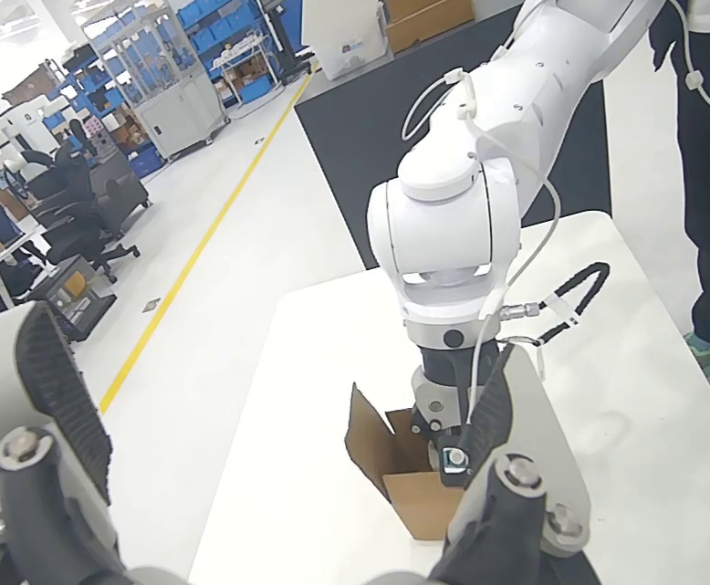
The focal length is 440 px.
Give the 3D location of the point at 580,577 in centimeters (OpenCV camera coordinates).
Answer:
(4.2, 5.2, 8.2)

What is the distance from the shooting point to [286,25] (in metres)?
6.766

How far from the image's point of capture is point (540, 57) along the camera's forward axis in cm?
37.8

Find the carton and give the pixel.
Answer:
[398, 475]

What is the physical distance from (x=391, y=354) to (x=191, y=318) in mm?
1969

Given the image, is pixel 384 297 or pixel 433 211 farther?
pixel 384 297

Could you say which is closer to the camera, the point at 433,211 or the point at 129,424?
the point at 433,211

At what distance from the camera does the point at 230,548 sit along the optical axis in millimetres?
518

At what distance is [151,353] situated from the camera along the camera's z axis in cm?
225.6

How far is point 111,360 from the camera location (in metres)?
2.347

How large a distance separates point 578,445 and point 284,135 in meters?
4.534

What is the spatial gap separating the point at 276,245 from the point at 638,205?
1771mm

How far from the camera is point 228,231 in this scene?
3.187m

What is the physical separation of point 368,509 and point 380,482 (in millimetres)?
121

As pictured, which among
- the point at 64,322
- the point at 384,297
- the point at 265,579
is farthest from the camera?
the point at 64,322

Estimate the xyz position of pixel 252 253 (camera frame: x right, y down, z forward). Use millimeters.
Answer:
(-648, -253, 2745)

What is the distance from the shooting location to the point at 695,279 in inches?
57.42

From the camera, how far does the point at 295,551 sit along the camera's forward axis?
1.616 feet
